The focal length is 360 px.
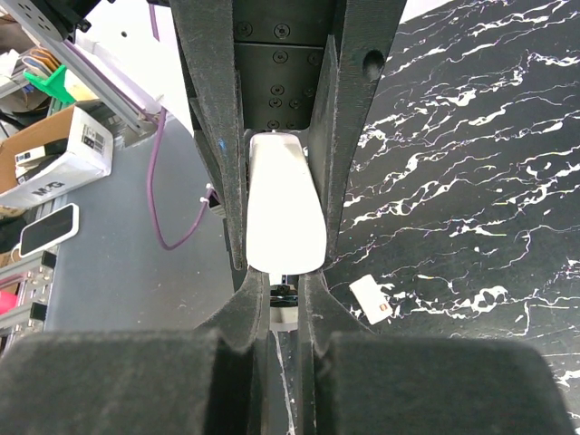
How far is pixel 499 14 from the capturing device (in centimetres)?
60.8

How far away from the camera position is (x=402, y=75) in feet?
2.029

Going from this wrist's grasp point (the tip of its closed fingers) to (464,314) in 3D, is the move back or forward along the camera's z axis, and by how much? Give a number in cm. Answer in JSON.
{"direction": "forward", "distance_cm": 26.4}

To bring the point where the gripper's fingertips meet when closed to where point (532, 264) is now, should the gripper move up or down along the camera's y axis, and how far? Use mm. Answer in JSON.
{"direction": "down", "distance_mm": 31}

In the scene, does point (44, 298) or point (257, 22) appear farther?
point (44, 298)

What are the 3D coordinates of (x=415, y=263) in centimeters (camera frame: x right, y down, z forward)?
(16.2, 5.5, 46.1)

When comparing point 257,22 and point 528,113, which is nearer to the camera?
point 257,22

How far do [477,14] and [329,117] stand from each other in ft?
2.210

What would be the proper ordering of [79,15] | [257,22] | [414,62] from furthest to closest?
1. [414,62]
2. [79,15]
3. [257,22]

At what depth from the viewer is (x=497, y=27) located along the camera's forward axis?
0.596 meters

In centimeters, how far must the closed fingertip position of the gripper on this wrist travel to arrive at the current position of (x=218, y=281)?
42.4

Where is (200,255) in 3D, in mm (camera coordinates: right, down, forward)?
(-148, 56, 588)

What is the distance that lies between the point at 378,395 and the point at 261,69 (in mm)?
150

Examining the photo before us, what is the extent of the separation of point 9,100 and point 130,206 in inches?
31.87

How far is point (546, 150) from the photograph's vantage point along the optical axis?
1.540 feet

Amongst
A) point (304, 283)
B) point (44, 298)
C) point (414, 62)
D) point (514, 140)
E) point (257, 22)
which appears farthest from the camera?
point (44, 298)

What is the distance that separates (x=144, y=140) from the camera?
0.795 meters

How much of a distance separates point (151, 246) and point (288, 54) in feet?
1.836

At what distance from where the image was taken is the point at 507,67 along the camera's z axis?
0.553m

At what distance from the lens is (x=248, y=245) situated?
0.129 m

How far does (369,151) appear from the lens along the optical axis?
568 mm

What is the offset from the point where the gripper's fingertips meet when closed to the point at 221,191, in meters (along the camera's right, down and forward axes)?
(-0.030, -0.033, 0.014)

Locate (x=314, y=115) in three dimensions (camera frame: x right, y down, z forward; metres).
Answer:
(0.011, -0.049, 0.165)

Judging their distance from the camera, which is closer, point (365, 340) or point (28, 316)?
point (365, 340)

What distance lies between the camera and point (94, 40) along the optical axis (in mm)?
389

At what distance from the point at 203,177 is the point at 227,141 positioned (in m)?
0.564

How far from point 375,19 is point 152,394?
12.8cm
